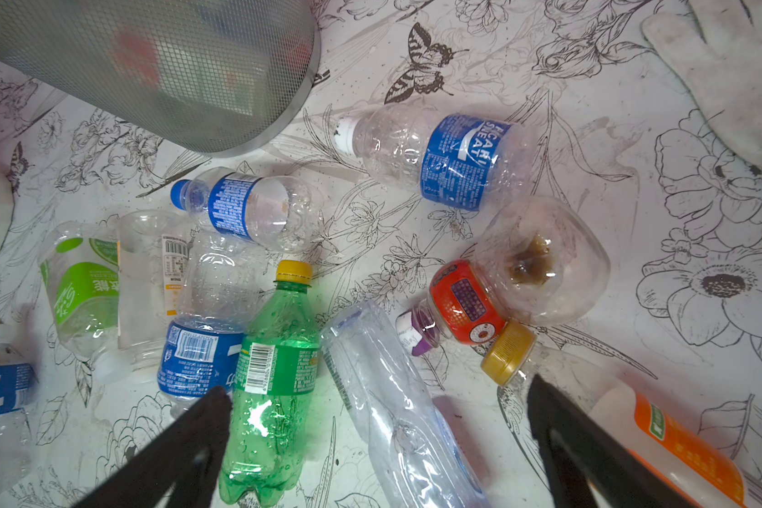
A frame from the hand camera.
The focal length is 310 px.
Seen from the gripper's frame, the fingertips reach the white glove at column 728, row 65 by moving 26.1 cm to the right, 8.8 cm up and 19.8 cm forward.
Along its own axes, the gripper should go toward the white-capped bottle at column 464, row 160 by 5.7 cm to the right and 3.3 cm up.
In the gripper's forward direction, the gap from the tips to the white-capped bottle at column 464, row 160 measures 14.8 cm.
The lateral offset of the green bottle at column 276, row 374 from the gripper fingertips is 7.6 cm to the left.
The green bottle at column 276, row 374 has a depth from the camera of 22.2 cm.
